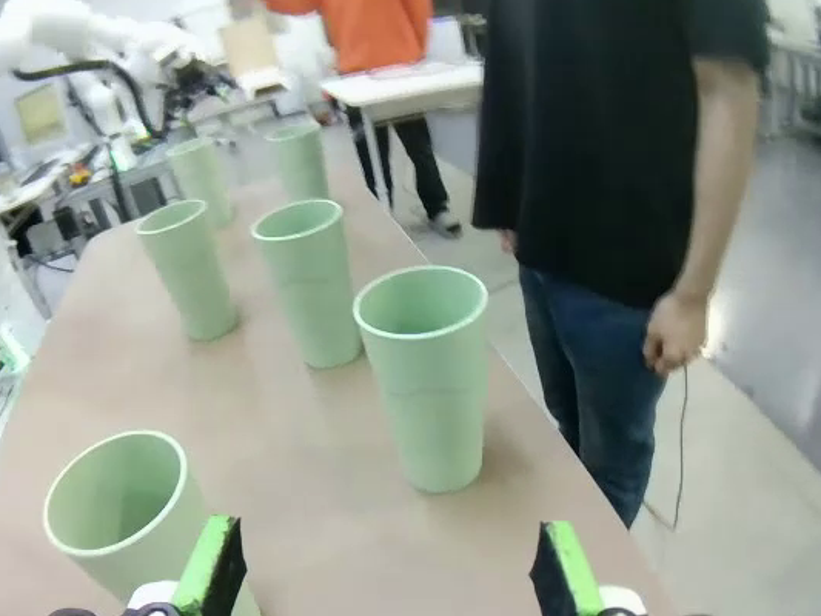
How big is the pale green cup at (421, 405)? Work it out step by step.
True size ≈ 17.5 cm
Opposite edges: (421, 267), (421, 488)
Size in pixels = 488 − 267 = 221 px
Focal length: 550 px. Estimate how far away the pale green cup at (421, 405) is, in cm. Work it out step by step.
Depth = focal length × true size / size in pixels = 550 × 17.5 / 221 = 43.6 cm
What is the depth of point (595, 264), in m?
0.665
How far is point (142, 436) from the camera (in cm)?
31.0
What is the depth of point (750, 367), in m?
1.702
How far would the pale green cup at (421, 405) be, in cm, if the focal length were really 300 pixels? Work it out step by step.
Depth = focal length × true size / size in pixels = 300 × 17.5 / 221 = 23.8 cm
